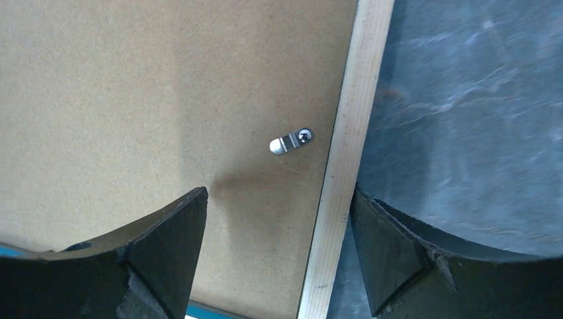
Prompt: how far away is the grey table at x=465, y=100 from the camera in this shot
A) 29.6 cm
B) 13.5 cm
C) 142.2 cm
D) 64.9 cm
Response: B

Prompt: how far away is point x=38, y=49 from the camera in this shot
A) 17.5 cm
B) 27.5 cm
C) 11.2 cm
D) 43.2 cm
Response: A

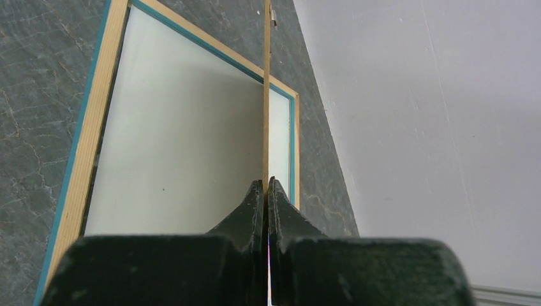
Prompt: how far away is point x=312, y=179 from the camera in this shot
A) 11.6 cm
B) 33.0 cm
C) 19.6 cm
D) 55.7 cm
Response: D

Prompt: how far away is point x=146, y=222 from the camera in this shot
A) 28.9 cm
B) 17.8 cm
Response: A

